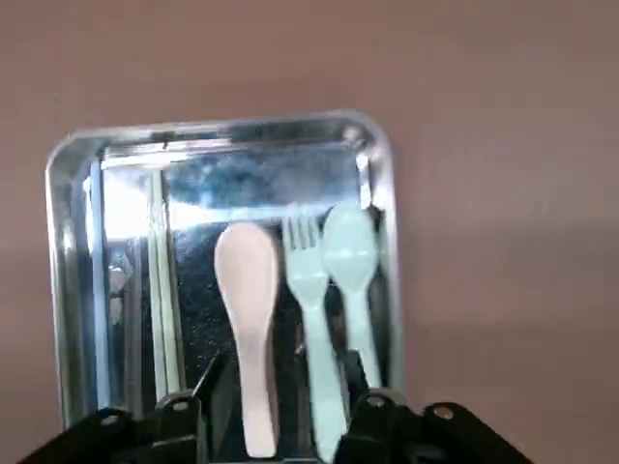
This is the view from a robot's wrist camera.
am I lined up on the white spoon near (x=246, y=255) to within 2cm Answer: Nope
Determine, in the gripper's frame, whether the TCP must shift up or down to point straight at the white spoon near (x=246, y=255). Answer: Up
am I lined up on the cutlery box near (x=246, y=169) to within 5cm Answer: Nope
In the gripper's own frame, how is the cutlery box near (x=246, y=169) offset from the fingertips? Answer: Left: 3.3cm, up: 8.5cm, forward: 9.4cm
